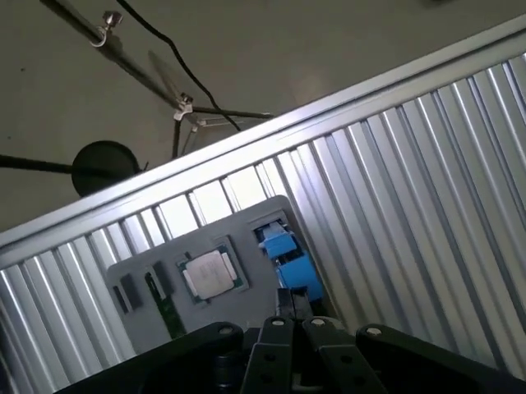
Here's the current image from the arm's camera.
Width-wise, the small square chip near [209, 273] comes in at 5.1 centimetres.
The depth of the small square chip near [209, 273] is 32.8 centimetres.
